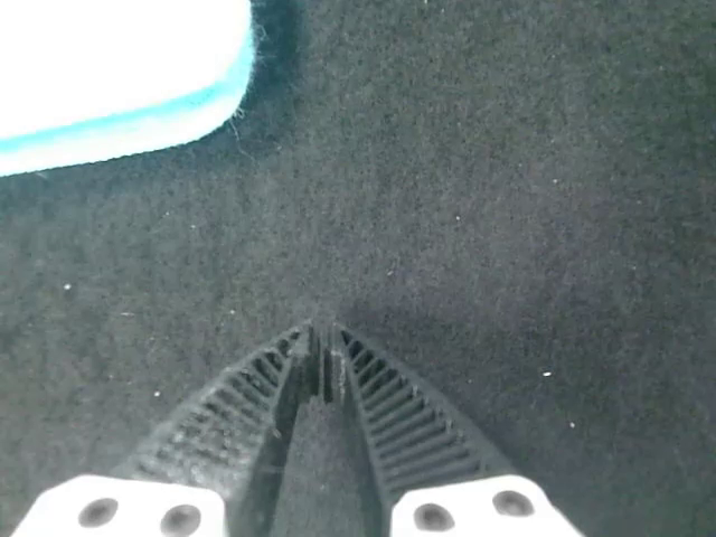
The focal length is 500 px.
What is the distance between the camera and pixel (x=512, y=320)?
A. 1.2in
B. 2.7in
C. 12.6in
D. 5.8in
D
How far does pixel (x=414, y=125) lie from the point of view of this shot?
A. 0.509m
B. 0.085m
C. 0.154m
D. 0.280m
C
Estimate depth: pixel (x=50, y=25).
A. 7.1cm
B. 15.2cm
B
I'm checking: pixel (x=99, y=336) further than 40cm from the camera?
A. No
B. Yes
A
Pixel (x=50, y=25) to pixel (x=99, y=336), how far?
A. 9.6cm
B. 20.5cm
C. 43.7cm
A
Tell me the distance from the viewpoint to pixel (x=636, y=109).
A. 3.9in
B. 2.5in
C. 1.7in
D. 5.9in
D
